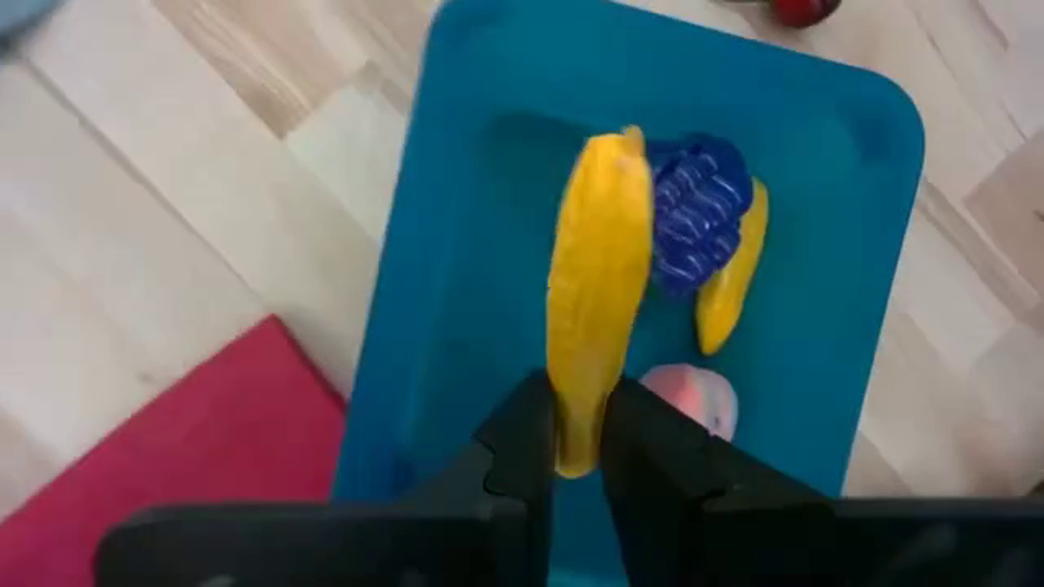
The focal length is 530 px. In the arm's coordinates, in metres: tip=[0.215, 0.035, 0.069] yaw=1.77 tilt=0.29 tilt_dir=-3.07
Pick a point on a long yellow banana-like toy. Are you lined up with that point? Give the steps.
Long yellow banana-like toy: at (596, 278)
Spot straight below the gripper: (543, 328)
Gap right in the image ~ -0.002 m
Gap up in the image ~ 0.024 m
Image right, in the arm's axes = (cos(yaw), sin(yaw)) = (cos(1.77), sin(1.77)) = (-0.198, 0.980)
Image up, in the arm's axes = (-sin(yaw), cos(yaw)) = (-0.980, -0.198)
Move = gap right * image right + gap up * image up = -0.002 * (-0.198, 0.980) + 0.024 * (-0.980, -0.198) = (-0.023, -0.007) m
New position = tip + move = (0.215, 0.035) + (-0.023, -0.007) = (0.192, 0.028) m
Length of the move = sqrt((-0.023)**2 + (-0.007)**2) = 0.024 m
Lined up (within 0.02 m)? 0.024 >= 0.02, so no
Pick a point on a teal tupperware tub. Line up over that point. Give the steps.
Teal tupperware tub: at (491, 310)
Spot straight below the gripper: (543, 328)
Gap right in the image ~ -0.019 m
Gap up in the image ~ 0.007 m
Image right, in the arm's axes = (cos(yaw), sin(yaw)) = (cos(1.77), sin(1.77)) = (-0.198, 0.980)
Image up, in the arm's axes = (-sin(yaw), cos(yaw)) = (-0.980, -0.198)
Move = gap right * image right + gap up * image up = -0.019 * (-0.198, 0.980) + 0.007 * (-0.980, -0.198) = (-0.003, -0.020) m
New position = tip + move = (0.215, 0.035) + (-0.003, -0.020) = (0.212, 0.015) m
Length of the move = sqrt((-0.003)**2 + (-0.020)**2) = 0.02022 m
Lined up before moving (within 0.02 m)? 0.02022 >= 0.02, so no
